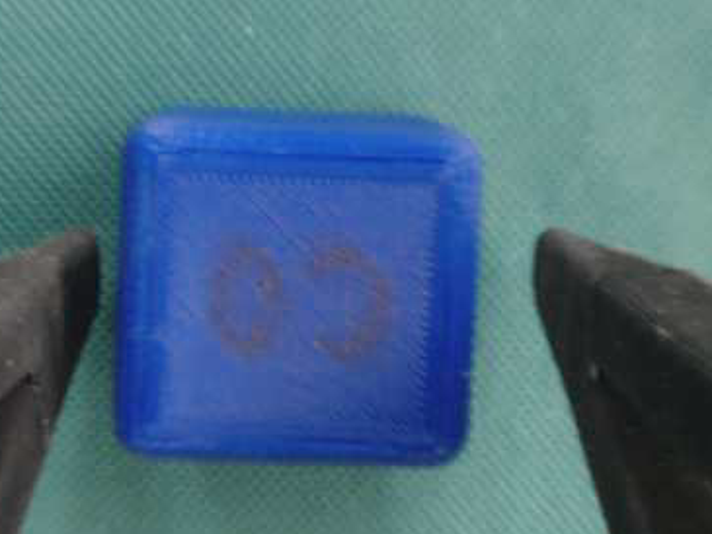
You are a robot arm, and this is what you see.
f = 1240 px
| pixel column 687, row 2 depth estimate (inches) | 6.7 |
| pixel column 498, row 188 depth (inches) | 6.7 |
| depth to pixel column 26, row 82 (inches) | 6.5 |
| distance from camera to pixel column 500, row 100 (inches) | 6.7 |
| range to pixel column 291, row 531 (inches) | 6.9 |
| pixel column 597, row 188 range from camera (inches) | 6.8 |
